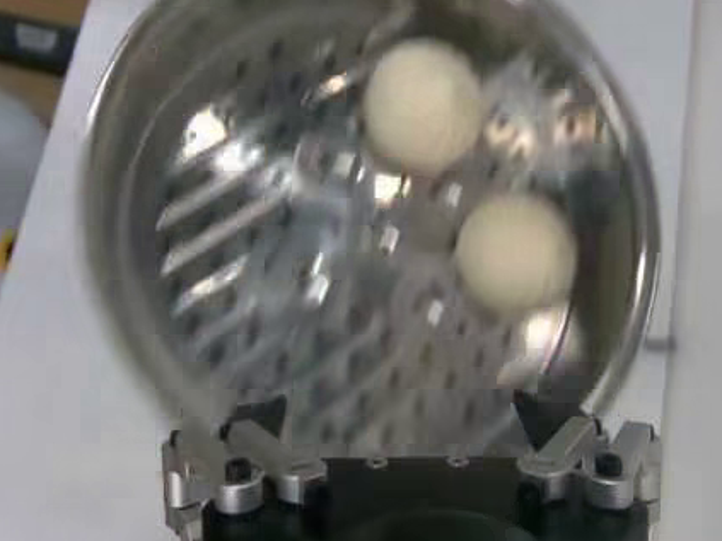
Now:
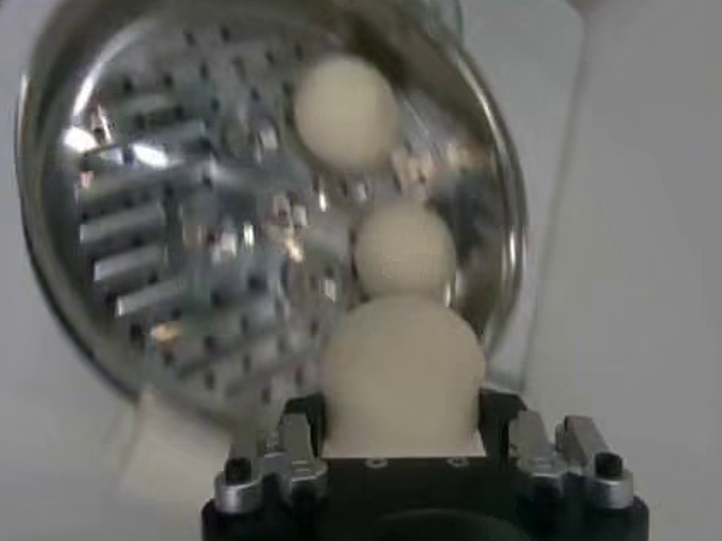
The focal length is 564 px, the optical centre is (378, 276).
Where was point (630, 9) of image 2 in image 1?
out of view
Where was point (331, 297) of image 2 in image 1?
[434, 319]
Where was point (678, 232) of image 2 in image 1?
out of view
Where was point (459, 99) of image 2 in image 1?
[553, 60]
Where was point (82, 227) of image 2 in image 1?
[175, 297]
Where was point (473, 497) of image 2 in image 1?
on the gripper
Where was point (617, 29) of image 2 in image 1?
out of view
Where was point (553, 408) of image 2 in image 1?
[714, 372]
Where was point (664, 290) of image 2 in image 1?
out of view
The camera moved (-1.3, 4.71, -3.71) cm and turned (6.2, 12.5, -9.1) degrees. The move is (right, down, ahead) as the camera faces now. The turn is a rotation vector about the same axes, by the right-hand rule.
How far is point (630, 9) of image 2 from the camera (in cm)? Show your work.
Match in image 1: out of view, so can't triangulate
Depth ≈ 76.0 cm
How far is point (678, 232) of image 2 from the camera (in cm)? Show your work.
Match in image 1: out of view, so can't triangulate
Depth ≈ 55.8 cm
